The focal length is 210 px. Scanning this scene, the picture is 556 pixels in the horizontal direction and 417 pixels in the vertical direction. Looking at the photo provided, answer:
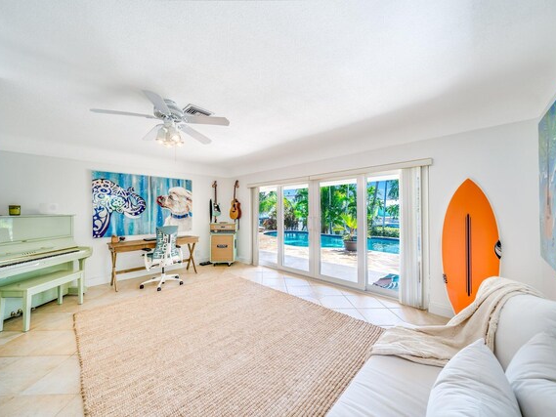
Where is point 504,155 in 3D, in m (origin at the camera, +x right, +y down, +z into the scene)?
(2.30, -0.54, 2.22)

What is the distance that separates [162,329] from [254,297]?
4.04 ft

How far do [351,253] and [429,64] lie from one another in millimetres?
3217

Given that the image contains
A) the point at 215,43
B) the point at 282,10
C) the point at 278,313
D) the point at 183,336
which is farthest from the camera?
the point at 278,313

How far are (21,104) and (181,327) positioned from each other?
2.75 meters

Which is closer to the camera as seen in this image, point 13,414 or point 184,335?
point 13,414

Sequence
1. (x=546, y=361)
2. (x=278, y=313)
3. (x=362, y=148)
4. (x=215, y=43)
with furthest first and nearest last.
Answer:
(x=362, y=148), (x=278, y=313), (x=215, y=43), (x=546, y=361)

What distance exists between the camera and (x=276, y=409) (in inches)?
52.0

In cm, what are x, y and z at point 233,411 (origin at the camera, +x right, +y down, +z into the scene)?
(-29, 129, 131)

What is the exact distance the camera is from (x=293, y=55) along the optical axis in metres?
1.38

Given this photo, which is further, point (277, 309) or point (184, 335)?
point (277, 309)

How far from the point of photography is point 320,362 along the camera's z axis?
68.9 inches

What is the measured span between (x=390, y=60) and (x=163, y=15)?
55.7 inches

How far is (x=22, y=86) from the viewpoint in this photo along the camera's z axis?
1655mm

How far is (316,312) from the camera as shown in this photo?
260 centimetres

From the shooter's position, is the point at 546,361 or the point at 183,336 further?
the point at 183,336

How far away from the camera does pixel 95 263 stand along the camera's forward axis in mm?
3437

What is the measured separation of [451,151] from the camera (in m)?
2.50

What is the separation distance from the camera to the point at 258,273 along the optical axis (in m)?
4.21

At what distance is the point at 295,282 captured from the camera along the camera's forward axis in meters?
3.72

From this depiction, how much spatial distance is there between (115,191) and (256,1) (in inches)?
154

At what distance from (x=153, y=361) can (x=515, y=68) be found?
3617mm

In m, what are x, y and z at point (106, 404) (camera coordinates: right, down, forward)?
(-1.13, 1.29, 1.32)
